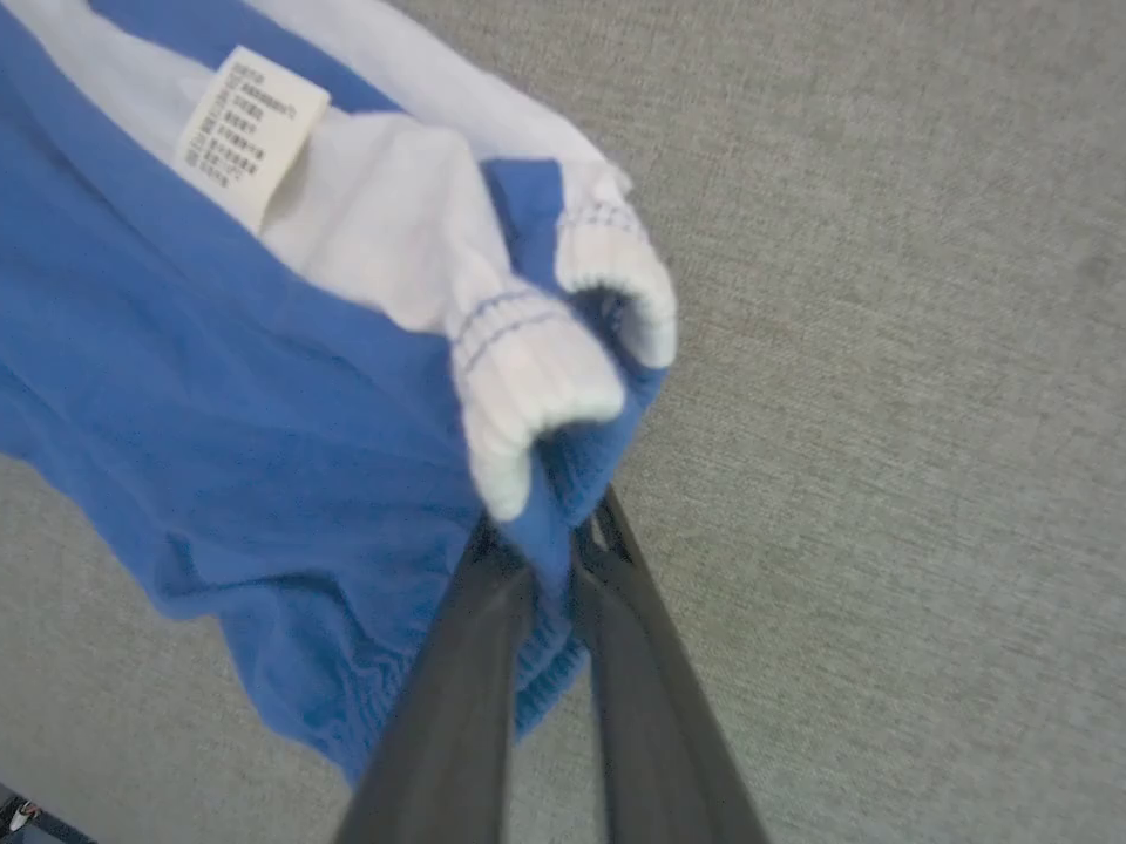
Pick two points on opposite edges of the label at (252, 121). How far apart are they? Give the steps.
Physical size ≈ 2.7 cm
Edge pixels: (211, 199), (282, 67)
Size in the image = √((282 − 211)² + (199 − 67)²) = 150 px
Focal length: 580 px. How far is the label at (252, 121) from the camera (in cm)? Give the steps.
Depth = focal length × physical size ÷ size in the image = 580 × 2.7 ÷ 150 = 10.4 cm
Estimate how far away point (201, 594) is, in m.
0.118
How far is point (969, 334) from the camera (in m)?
0.112
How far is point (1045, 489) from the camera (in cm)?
11.1
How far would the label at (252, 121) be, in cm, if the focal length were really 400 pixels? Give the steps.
Depth = focal length × physical size ÷ size in the image = 400 × 2.7 ÷ 150 = 7.2 cm
